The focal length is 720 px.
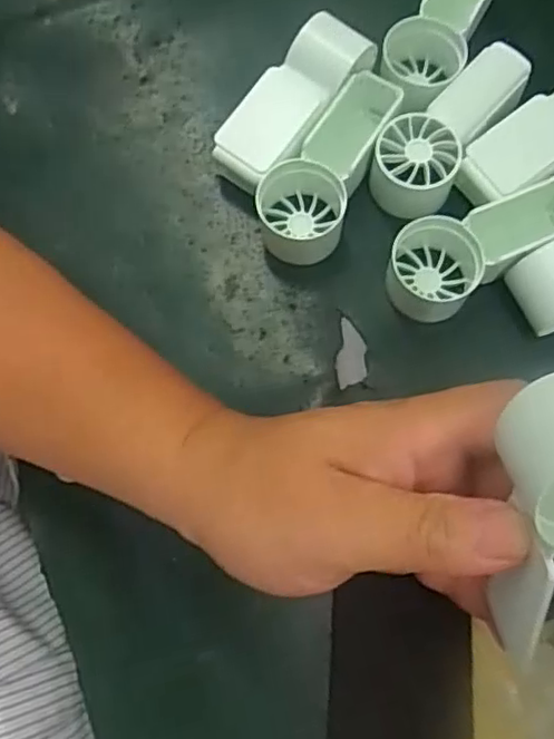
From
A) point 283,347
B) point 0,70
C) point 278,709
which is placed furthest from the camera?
point 0,70

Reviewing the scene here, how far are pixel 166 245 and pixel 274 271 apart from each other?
0.054m

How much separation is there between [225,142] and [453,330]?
0.138 meters

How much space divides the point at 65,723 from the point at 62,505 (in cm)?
9.1

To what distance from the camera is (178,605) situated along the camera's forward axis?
0.309 metres

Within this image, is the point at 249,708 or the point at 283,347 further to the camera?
the point at 283,347

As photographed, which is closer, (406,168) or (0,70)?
(406,168)

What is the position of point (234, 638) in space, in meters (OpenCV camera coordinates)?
(-0.017, 0.109, 0.303)

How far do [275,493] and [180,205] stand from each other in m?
0.182

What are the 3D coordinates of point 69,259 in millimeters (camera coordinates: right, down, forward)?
(-98, -53, 341)

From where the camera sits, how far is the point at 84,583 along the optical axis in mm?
311

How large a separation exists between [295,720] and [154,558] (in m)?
0.085

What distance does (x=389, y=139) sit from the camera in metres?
0.320

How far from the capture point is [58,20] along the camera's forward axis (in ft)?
1.232

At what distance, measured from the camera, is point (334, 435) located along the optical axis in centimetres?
22.5

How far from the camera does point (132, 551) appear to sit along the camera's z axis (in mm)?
313

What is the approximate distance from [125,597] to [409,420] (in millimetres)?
156

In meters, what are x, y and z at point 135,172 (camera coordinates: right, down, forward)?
(-0.070, -0.099, 0.354)

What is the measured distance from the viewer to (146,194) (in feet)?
1.147

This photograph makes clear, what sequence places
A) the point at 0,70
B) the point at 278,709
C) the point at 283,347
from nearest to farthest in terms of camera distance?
the point at 278,709
the point at 283,347
the point at 0,70

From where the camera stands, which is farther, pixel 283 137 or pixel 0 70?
pixel 0 70

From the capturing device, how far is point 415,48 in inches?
14.01

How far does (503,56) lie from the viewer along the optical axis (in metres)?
0.329
